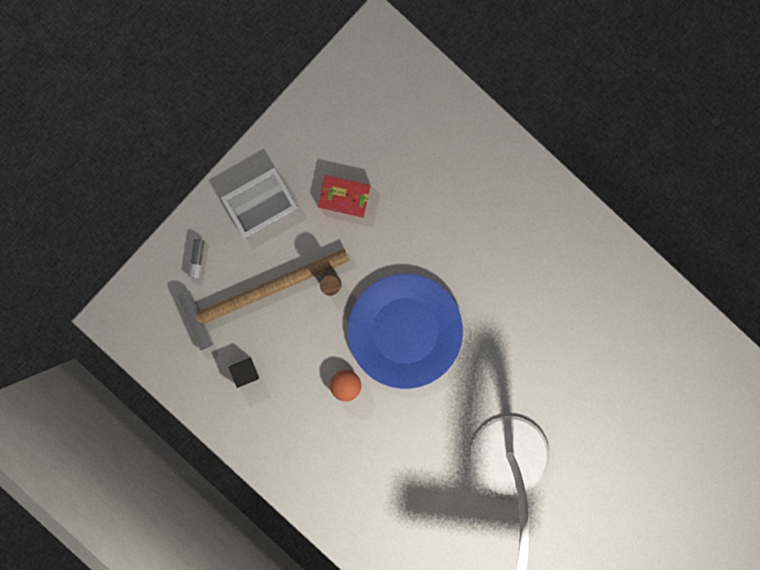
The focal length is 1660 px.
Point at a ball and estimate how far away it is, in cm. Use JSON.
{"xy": [345, 386], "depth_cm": 300.9}
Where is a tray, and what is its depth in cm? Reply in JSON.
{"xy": [259, 202], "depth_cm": 305.4}
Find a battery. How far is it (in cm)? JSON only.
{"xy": [196, 258], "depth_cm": 304.0}
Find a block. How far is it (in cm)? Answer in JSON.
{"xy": [243, 372], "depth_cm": 302.6}
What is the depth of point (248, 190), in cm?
305.3
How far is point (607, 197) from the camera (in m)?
3.771
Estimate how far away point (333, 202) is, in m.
3.028
